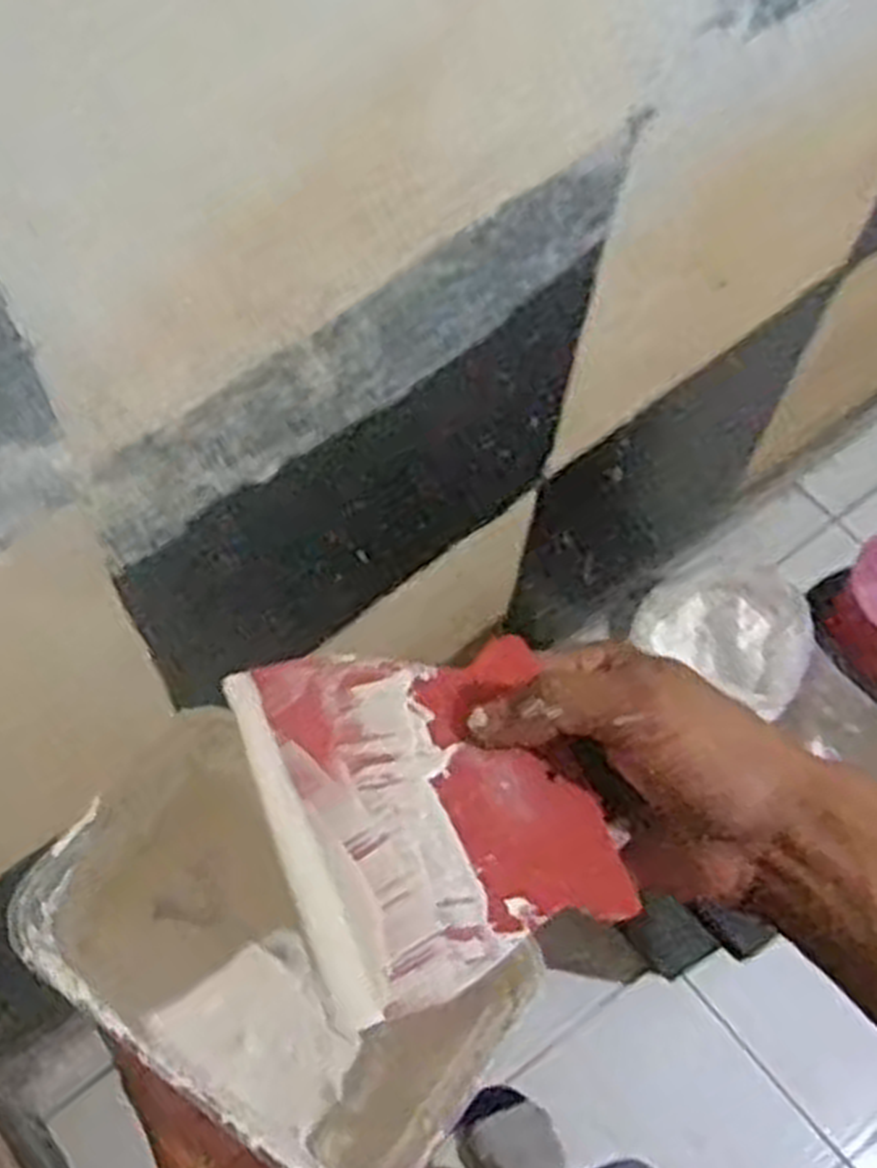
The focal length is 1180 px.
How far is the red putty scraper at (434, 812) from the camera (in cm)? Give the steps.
Edge pixels: (313, 654), (445, 1001)
Real size ≈ 12.2 cm
Size in pixels = √((445 − 313)² + (1001 − 654)²) = 371 px
Distance = focal length × real size ÷ size in pixels = 1180 × 12.2 ÷ 371 = 38.8 cm
